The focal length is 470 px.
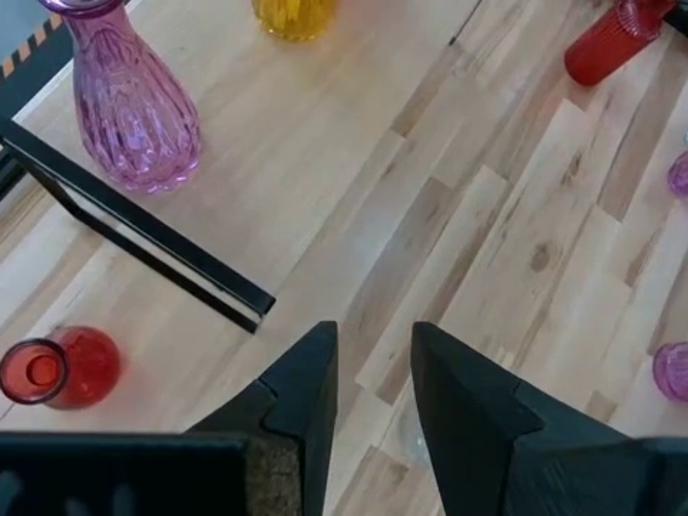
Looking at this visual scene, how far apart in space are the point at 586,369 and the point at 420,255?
21.8 cm

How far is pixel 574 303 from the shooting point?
510 mm

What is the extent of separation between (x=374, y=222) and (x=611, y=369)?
30.3 centimetres

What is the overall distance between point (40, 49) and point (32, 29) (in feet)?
0.277

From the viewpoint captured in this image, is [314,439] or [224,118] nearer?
[314,439]

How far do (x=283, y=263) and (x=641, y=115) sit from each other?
1.760ft

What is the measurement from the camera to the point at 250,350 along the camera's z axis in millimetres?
431

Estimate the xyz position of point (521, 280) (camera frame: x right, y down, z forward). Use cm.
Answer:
(19.1, 2.4, 50.3)

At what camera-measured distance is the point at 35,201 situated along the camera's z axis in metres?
0.419

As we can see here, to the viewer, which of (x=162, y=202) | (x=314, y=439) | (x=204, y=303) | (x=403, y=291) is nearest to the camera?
(x=314, y=439)

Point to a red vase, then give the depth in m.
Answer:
(58,369), 0.310 m

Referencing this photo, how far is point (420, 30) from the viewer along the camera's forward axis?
369mm

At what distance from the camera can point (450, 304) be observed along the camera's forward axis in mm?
481

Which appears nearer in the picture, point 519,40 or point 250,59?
point 250,59

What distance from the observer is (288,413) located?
0.064m

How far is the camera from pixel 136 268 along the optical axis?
42.5 cm

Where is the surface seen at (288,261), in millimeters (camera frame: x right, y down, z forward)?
(-37, 3, 307)

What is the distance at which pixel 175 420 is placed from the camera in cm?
40.4
